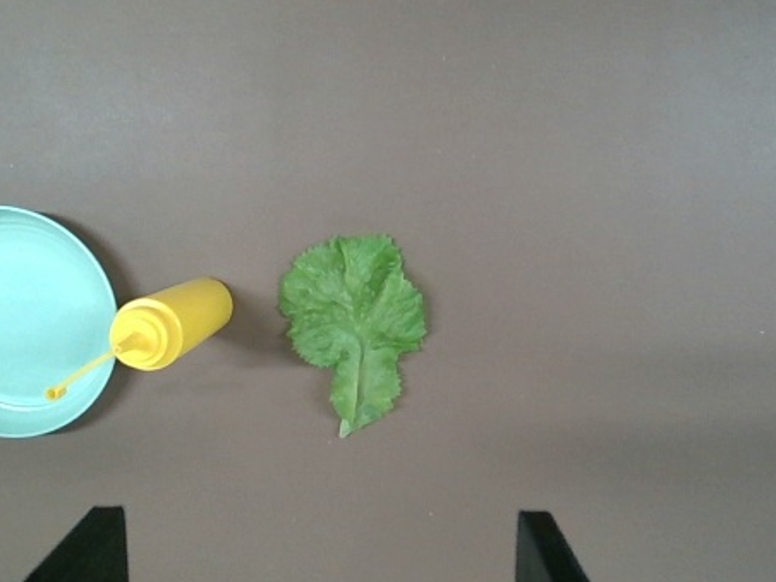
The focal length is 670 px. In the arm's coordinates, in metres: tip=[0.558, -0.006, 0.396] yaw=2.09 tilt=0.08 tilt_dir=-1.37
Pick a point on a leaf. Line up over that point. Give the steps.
Leaf: pixel (351, 303)
Spot straight below the gripper: (387, 314)
Gap right in the picture ≈ -0.030 m
Gap up in the picture ≈ 0.009 m
Picture right, in the arm's axes = (cos(yaw), sin(yaw)) = (cos(2.09), sin(2.09)) = (-0.496, 0.868)
Picture up, in the arm's axes = (-sin(yaw), cos(yaw)) = (-0.868, -0.496)
Move = gap right * picture right + gap up * picture up = -0.030 * (-0.496, 0.868) + 0.009 * (-0.868, -0.496) = (0.007, -0.031) m
Goal = tip + move = (0.558, -0.006) + (0.007, -0.031) = (0.565, -0.037) m
Distance to move = sqrt(0.007^2 + (-0.031)^2) = 0.032 m
Already lined up (within 0.02 m)? 0.032 >= 0.02, so no
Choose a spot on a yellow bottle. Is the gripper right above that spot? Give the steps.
Yellow bottle: pixel (158, 325)
Spot straight below the gripper: (387, 314)
Gap right in the picture ≈ -0.139 m
Gap up in the picture ≈ 0.013 m
Picture right, in the arm's axes = (cos(yaw), sin(yaw)) = (cos(2.09), sin(2.09)) = (-0.496, 0.868)
Picture up, in the arm's axes = (-sin(yaw), cos(yaw)) = (-0.868, -0.496)
Move = gap right * picture right + gap up * picture up = -0.139 * (-0.496, 0.868) + 0.013 * (-0.868, -0.496) = (0.058, -0.127) m
Goal = tip + move = (0.558, -0.006) + (0.058, -0.127) = (0.616, -0.133) m
Distance to move = sqrt(0.058^2 + (-0.127)^2) = 0.140 m
Lined up (within 0.02 m)? 0.140 >= 0.02, so no
